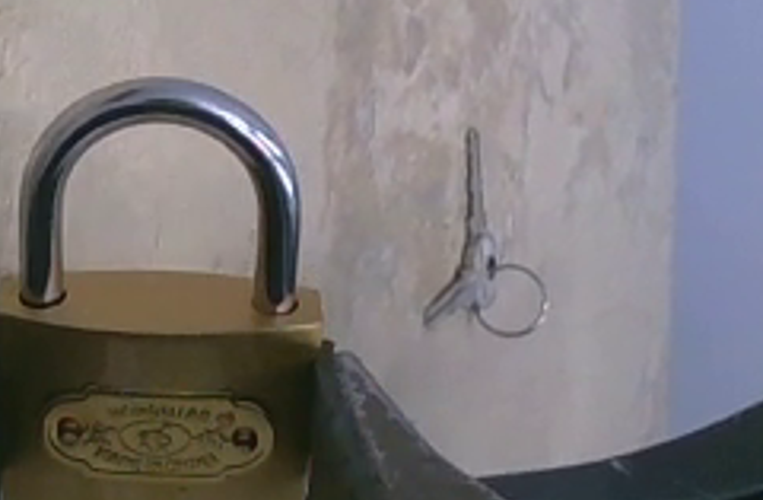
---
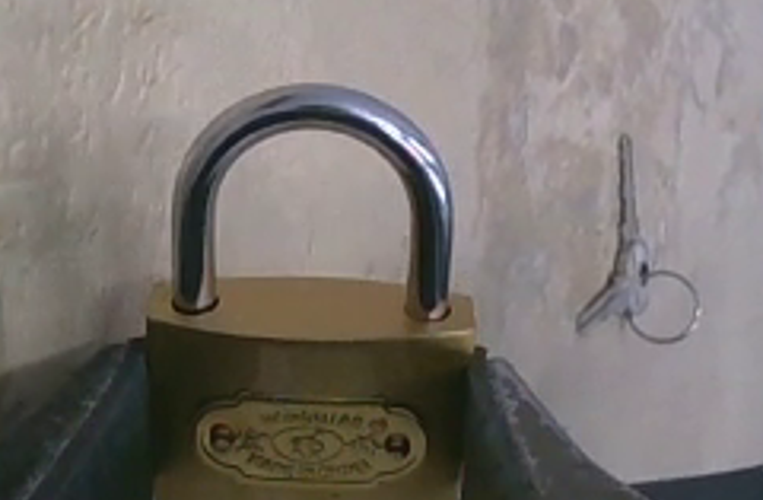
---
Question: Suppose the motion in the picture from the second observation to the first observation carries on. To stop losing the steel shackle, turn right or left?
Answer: left

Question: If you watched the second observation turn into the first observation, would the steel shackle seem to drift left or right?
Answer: left

